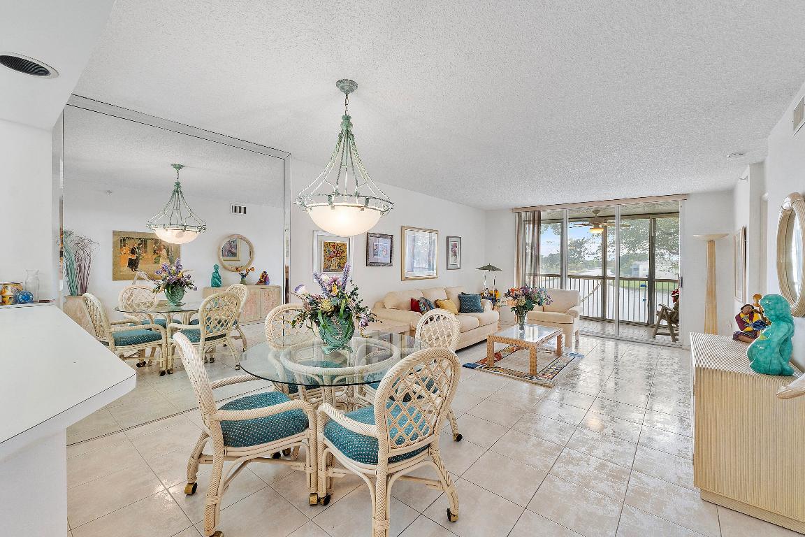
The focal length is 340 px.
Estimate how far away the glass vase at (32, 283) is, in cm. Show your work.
Edge pixels: (33, 269), (33, 301)
Actual size ≈ 18.3 cm
Size in the image = 301 - 269 = 32 px
Depth = focal length · actual size / size in the image = 340 · 18.3 / 32 = 194.4 cm
